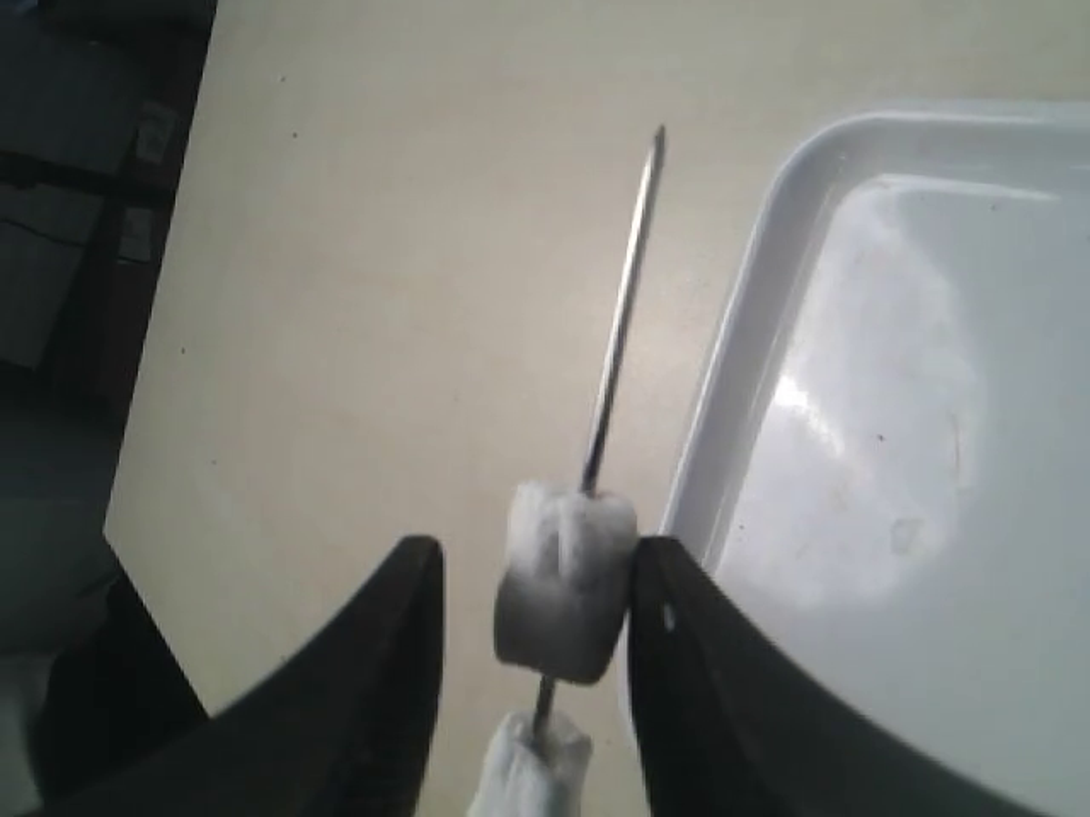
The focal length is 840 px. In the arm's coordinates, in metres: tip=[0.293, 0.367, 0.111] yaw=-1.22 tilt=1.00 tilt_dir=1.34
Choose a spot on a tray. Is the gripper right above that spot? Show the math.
Tray: pixel (879, 494)
Where the gripper would land: (538, 594)
Offset right in the image ≈ -0.016 m, ignoring height (the point only appears right of the landing spot because of the viewpoint)
Offset up in the image ≈ 0.014 m
Image right, in the arm's axes = (cos(yaw), sin(yaw)) = (cos(-1.22), sin(-1.22)) = (0.344, -0.939)
Image up, in the arm's axes = (-sin(yaw), cos(yaw)) = (0.939, 0.344)
Move = offset right × image right + offset up × image up = -0.016 × (0.344, -0.939) + 0.014 × (0.939, 0.344) = (0.008, 0.020) m
Target = tip + move = (0.293, 0.367) + (0.008, 0.020) = (0.301, 0.387) m
Distance to move = √(0.008² + 0.020²) = 0.022 m
Lined up (within 0.02 m)? 0.022 ≥ 0.02, so no
